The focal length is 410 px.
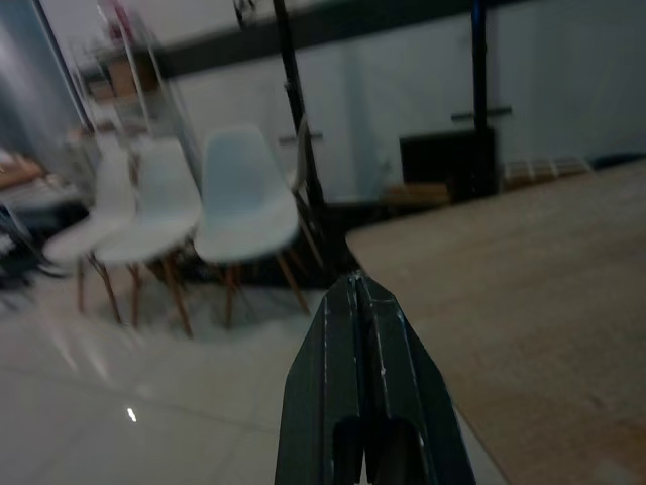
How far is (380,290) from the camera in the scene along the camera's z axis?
0.095m

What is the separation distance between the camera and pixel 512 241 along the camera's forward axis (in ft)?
1.578

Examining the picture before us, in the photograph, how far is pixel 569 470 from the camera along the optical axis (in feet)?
0.750

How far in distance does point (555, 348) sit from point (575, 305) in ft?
0.206

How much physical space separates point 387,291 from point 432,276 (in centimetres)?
36.5

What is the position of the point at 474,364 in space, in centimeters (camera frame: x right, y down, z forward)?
(11.8, 9.6, 30.9)

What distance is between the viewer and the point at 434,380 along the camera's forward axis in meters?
0.075

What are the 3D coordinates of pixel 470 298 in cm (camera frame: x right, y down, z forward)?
(14.5, 5.6, 39.0)

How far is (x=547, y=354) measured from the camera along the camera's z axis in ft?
1.006

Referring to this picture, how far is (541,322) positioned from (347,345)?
1.049ft

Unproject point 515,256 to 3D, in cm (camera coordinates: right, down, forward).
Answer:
(21.8, 1.6, 44.8)

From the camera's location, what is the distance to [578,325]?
1.075 ft

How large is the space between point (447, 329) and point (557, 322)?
0.092 metres

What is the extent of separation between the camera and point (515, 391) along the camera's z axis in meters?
0.281

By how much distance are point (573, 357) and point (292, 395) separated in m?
0.304

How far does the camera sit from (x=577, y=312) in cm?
34.2

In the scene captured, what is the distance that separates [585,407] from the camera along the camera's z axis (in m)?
0.262

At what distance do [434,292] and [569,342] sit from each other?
13.1 centimetres
